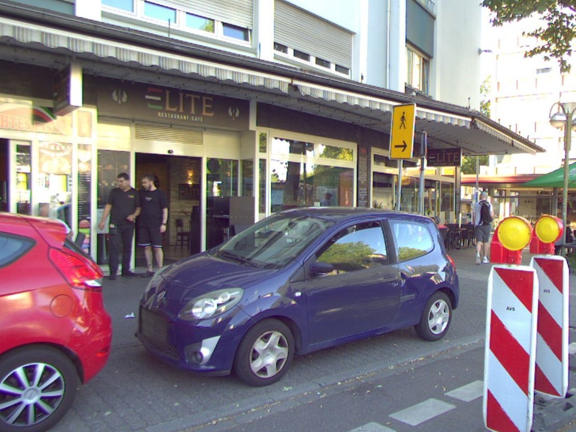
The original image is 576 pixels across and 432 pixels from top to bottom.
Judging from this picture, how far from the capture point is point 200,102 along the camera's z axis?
10.4m

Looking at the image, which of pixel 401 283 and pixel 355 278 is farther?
pixel 401 283

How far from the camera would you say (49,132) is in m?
8.96

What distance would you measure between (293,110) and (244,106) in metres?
1.32

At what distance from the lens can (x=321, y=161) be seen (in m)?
12.6

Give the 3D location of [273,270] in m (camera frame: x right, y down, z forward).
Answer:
(-0.12, 0.46, 4.55)

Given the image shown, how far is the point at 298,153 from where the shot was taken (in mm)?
11983

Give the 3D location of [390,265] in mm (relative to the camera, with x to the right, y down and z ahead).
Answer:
(1086, 506, 5375)

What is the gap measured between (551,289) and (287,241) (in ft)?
20.8

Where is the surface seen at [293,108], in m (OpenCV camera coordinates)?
(0.14, -2.36, 11.78)

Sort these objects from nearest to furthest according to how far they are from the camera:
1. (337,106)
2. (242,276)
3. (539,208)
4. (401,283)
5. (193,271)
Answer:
(242,276) < (193,271) < (401,283) < (337,106) < (539,208)

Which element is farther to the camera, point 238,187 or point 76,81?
point 238,187

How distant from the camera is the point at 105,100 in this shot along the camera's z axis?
9410 mm

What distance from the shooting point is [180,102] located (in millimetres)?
10179

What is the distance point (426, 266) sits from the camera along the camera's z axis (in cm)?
569

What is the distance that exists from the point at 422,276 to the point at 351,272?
102 centimetres

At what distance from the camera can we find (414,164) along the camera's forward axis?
17537 millimetres

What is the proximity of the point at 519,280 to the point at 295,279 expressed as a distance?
6.98 meters

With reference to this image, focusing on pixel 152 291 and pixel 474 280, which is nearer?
pixel 152 291

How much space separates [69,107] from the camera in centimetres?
906

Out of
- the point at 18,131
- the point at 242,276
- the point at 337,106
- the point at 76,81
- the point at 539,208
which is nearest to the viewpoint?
the point at 242,276

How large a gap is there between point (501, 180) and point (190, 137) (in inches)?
1005

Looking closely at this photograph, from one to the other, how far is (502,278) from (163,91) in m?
7.49
